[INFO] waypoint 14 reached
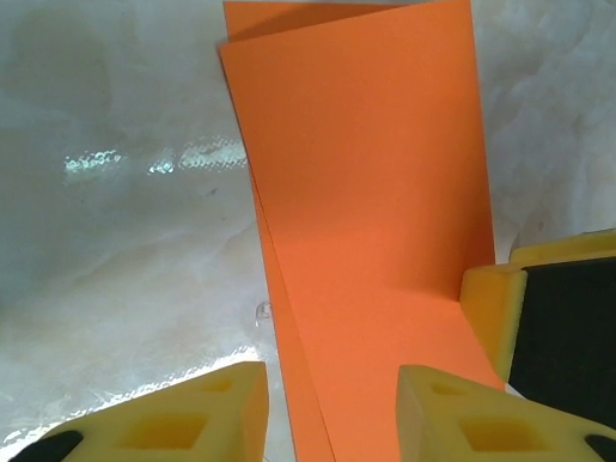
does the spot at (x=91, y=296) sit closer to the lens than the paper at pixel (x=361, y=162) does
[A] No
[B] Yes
B
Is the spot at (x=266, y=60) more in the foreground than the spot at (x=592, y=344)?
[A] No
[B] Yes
A
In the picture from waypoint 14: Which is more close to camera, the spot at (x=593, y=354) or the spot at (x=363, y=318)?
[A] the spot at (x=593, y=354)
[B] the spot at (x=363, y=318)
A
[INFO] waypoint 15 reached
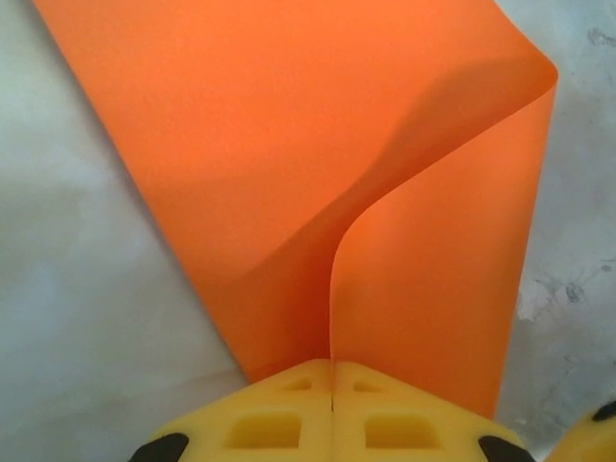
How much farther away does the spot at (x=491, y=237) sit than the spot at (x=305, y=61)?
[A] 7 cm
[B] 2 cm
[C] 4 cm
B
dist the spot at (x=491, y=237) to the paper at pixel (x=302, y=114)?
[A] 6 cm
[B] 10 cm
A
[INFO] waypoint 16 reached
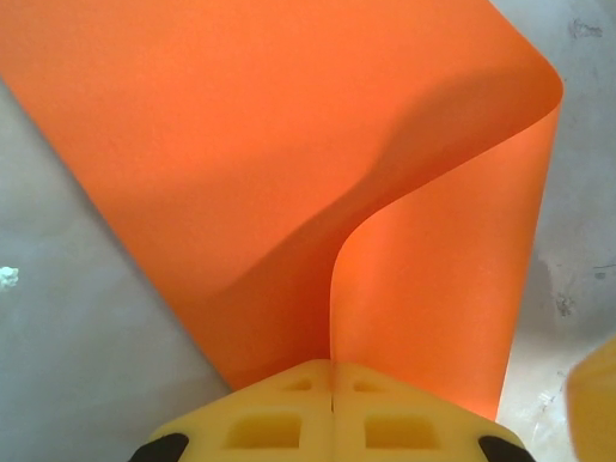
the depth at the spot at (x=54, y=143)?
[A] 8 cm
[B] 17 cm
A
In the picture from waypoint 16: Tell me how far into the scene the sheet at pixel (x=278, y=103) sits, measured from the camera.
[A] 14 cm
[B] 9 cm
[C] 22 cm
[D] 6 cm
B
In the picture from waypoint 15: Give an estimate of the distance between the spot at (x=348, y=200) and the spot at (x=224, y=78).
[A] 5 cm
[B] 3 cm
B
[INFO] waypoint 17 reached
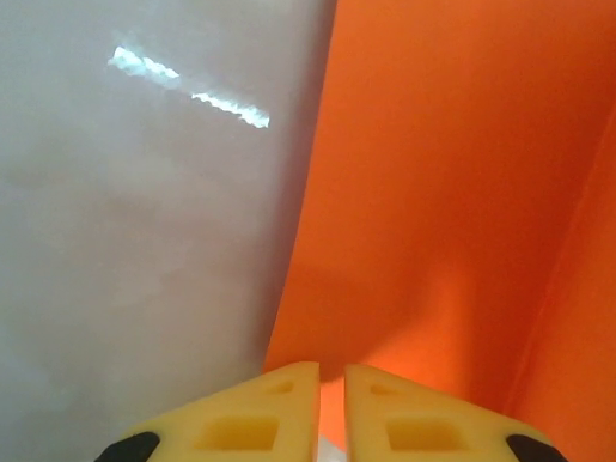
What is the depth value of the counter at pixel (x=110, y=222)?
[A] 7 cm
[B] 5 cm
A
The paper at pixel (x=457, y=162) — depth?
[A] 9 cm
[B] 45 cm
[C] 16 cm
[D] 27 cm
A
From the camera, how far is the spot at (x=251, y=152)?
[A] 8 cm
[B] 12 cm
A
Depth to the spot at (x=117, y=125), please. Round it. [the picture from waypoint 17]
7 cm
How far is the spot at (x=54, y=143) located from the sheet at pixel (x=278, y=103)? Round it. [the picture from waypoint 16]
4 cm
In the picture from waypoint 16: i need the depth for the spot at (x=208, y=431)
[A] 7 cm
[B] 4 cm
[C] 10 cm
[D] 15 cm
A
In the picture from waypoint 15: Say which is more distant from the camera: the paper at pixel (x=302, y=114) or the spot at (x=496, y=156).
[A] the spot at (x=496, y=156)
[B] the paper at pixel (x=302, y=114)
A
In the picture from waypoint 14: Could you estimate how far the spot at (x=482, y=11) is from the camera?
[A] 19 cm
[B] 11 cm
A
